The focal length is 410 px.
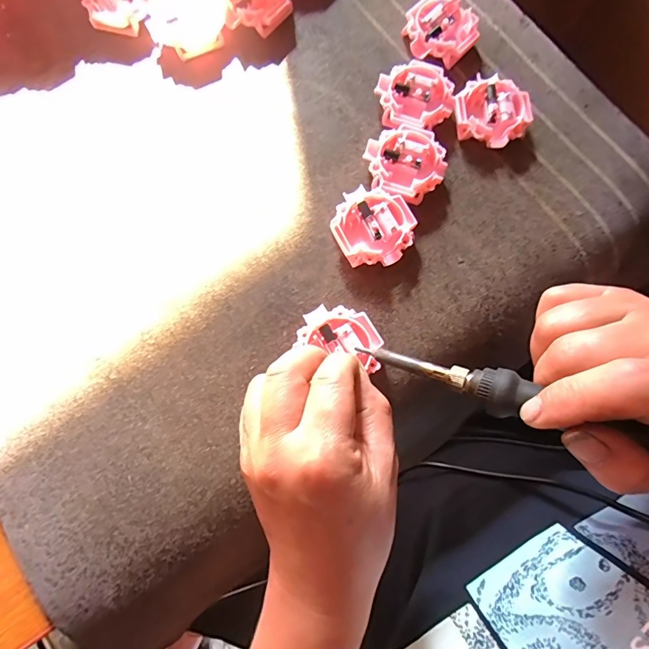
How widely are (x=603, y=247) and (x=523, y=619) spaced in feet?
0.802

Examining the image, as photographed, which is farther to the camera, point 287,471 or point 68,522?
point 68,522

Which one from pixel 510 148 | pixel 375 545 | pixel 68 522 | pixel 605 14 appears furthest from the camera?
pixel 605 14

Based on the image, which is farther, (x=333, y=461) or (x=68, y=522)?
(x=68, y=522)

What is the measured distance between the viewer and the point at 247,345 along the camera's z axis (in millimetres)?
264

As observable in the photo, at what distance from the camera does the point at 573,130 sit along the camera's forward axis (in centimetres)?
30.0

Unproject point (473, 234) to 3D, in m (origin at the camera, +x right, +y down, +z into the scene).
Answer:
(0.103, -0.062, 0.281)

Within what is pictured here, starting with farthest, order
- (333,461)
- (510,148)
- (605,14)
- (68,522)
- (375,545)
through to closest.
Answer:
(605,14) > (510,148) > (68,522) > (375,545) > (333,461)

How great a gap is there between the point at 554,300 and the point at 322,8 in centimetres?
28.9

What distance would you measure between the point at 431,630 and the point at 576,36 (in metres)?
0.933

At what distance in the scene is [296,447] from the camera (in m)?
0.185

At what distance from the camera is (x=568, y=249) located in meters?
0.281

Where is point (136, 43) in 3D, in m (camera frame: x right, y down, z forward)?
(-0.142, -0.212, 0.307)

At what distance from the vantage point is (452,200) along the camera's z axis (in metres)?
0.287

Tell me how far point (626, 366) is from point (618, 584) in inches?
5.92

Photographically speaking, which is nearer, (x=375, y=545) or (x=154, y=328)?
(x=375, y=545)

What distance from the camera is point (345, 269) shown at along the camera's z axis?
27.5 centimetres

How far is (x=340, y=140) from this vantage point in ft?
0.968

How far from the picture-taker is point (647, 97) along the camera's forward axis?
0.678m

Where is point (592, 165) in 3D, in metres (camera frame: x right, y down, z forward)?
(0.193, -0.115, 0.294)

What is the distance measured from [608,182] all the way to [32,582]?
44.8cm

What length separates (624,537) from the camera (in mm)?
245

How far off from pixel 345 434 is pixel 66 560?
0.607 feet
